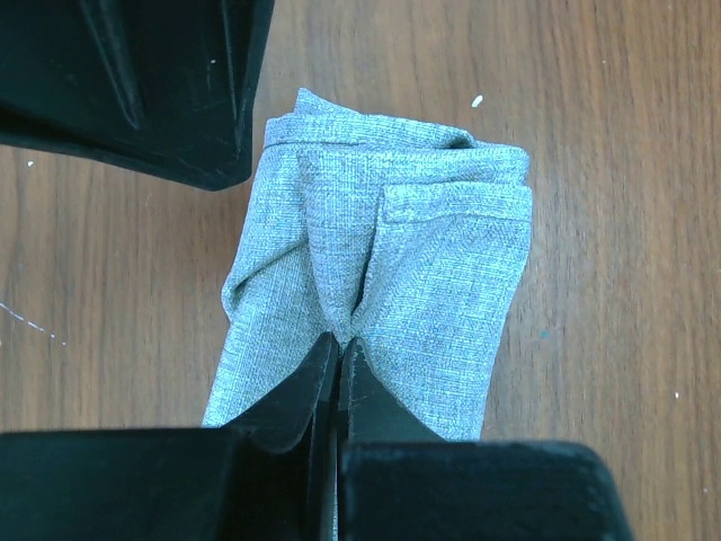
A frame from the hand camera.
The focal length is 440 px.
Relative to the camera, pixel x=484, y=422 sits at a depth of 16.1 centimeters.
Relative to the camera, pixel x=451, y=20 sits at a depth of 17.0 centimeters.
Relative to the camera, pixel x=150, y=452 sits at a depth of 3.2 centimeters.
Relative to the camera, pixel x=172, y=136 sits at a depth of 8.9 centimeters.
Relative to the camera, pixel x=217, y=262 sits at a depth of 16.6 centimeters.
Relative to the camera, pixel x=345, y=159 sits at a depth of 12.9 centimeters.
